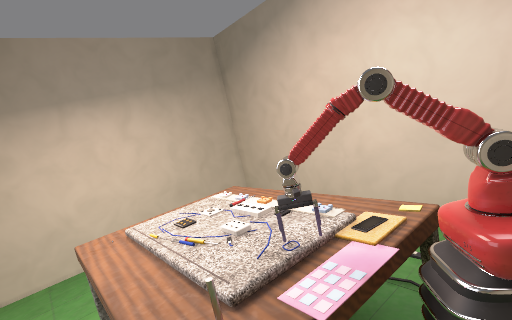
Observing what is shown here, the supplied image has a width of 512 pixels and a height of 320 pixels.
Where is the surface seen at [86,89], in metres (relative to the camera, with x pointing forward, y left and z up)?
(3.320, 1.928, 0.802)

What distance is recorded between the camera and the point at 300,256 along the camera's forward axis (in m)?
1.096

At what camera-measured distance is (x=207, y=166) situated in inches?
167.57

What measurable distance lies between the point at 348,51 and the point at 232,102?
6.715 ft

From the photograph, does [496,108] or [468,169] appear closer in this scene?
[496,108]

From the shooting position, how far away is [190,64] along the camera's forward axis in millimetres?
4121

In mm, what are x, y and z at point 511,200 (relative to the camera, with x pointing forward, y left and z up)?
(831, -727, -115)

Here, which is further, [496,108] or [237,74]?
[237,74]

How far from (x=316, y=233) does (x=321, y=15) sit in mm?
2455

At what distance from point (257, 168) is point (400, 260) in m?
3.300

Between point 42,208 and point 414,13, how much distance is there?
3917 millimetres

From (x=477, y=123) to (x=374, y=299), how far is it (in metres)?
1.398

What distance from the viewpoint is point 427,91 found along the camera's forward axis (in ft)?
7.705

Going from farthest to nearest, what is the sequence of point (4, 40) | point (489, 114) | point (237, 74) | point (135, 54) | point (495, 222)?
1. point (237, 74)
2. point (135, 54)
3. point (4, 40)
4. point (489, 114)
5. point (495, 222)

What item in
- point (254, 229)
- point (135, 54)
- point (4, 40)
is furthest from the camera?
point (135, 54)

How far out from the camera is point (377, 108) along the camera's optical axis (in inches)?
106.37

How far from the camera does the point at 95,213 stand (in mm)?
3351

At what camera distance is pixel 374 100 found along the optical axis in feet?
2.982

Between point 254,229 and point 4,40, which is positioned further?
point 4,40

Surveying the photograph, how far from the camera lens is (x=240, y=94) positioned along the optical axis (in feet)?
13.786

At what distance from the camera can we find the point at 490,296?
32.00 inches

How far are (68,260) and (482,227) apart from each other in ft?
12.094

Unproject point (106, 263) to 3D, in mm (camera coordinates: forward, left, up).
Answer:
(1504, 770, -533)
